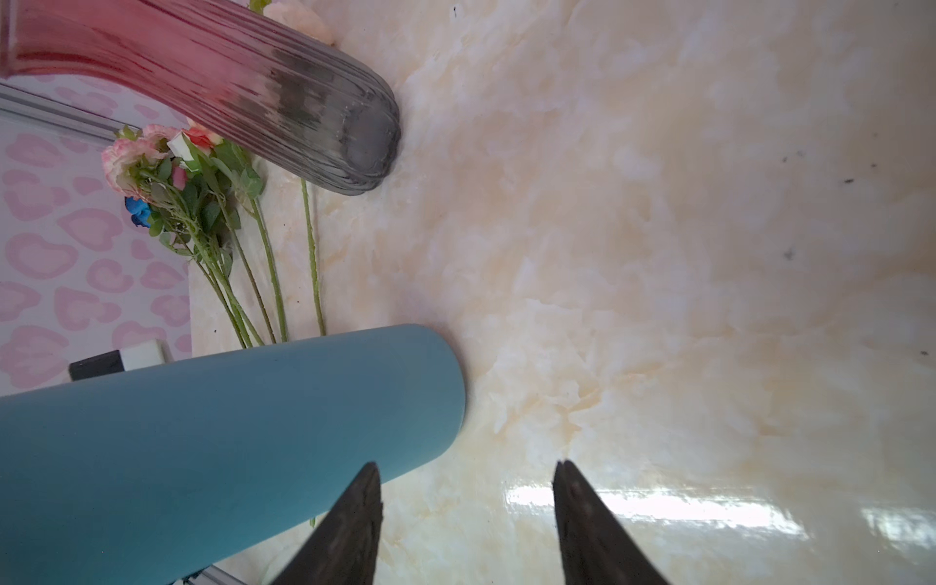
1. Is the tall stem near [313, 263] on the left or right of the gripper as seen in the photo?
left
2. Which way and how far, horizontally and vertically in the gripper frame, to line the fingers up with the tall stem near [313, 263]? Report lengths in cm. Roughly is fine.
16 cm left, 5 cm down
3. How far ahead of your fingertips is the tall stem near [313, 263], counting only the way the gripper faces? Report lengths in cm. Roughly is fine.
27 cm
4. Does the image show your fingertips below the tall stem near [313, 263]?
yes
